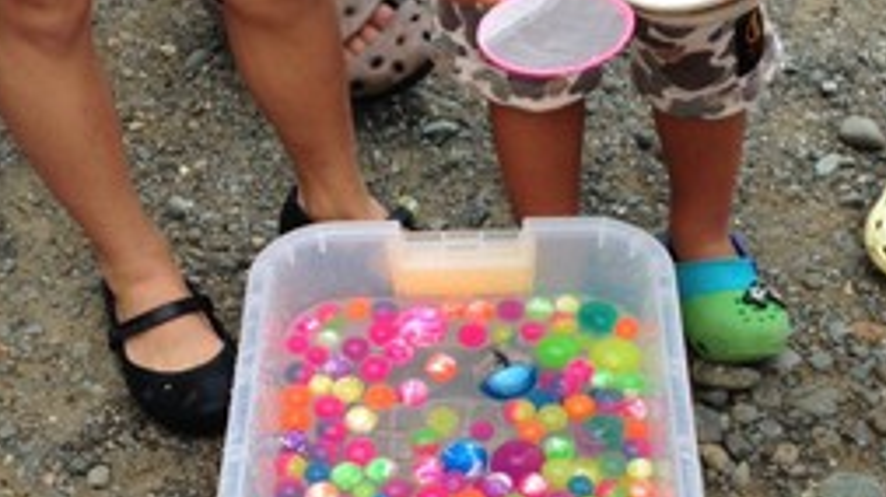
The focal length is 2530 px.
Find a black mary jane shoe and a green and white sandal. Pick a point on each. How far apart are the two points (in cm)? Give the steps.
Black mary jane shoe: at (183, 383), depth ≈ 187.4 cm
Green and white sandal: at (730, 309), depth ≈ 190.5 cm
Offset in the image plane ≈ 41.2 cm
Depth offset = 190.5 - 187.4 = 3.1 cm
Distance = √(offset in the image plane² + depth offset²) = √(41.2² + 3.1²) = 41.3 cm
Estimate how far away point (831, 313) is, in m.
1.98
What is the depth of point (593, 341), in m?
1.84
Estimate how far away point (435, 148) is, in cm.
213.8
